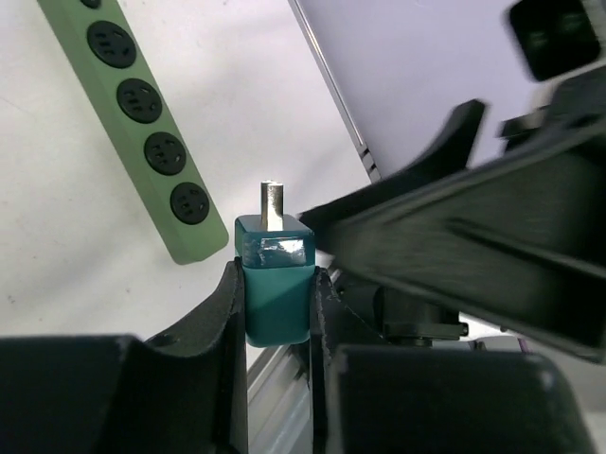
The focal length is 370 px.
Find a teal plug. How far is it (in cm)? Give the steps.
Position in the image: (275, 245)
Edge pixels: (242, 266), (315, 259)
Size in pixels = √((315 − 242)² + (266 − 259)²) = 73 px
Actual size ≈ 2.6 cm
Distance = focal length × actual size / size in pixels = 370 × 2.6 / 73 = 13.2 cm
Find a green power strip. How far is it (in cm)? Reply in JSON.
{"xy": [91, 28], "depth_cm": 27.2}
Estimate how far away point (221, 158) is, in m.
0.383
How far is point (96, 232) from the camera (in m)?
0.282
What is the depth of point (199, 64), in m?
0.381
